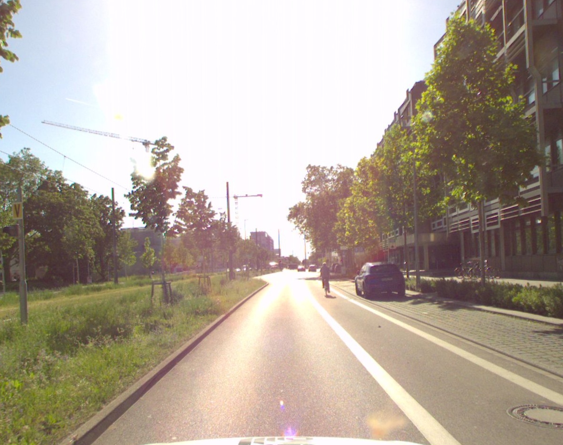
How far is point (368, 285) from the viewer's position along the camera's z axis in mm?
21072

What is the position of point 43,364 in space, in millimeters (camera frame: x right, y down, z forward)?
(-3364, 1977, 6203)

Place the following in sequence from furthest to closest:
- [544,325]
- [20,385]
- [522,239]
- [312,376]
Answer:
[522,239]
[544,325]
[312,376]
[20,385]

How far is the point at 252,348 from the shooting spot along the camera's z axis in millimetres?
8884

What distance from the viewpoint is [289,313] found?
1572 cm

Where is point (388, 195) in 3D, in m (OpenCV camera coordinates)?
(5.76, -1.34, 25.15)

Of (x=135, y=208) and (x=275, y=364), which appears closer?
(x=275, y=364)

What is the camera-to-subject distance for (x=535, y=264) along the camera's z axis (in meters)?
25.4

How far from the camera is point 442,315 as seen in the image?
13294mm

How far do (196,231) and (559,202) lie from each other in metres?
19.0

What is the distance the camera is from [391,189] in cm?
2875

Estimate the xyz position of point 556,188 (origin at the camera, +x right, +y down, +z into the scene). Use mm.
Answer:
(13007, -1502, 22351)

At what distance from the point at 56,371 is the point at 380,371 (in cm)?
456

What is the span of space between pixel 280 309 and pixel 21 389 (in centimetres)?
1329

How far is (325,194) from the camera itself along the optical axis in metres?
76.6

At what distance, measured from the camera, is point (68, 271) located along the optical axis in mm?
63909

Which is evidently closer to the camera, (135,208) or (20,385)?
(20,385)

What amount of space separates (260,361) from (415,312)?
836 centimetres

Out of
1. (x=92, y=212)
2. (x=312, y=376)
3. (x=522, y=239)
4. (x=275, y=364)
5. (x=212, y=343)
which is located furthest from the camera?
(x=92, y=212)

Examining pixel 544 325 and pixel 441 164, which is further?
pixel 441 164

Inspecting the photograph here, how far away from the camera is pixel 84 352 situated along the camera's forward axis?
7.49m

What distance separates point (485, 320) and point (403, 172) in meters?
15.3

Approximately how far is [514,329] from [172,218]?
11.7 metres
